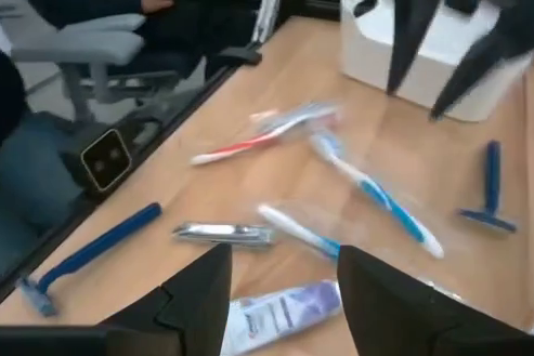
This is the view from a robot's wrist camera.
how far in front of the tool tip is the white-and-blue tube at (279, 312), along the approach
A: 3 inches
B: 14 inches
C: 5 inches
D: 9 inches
A
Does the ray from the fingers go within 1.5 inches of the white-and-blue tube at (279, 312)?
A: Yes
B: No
B
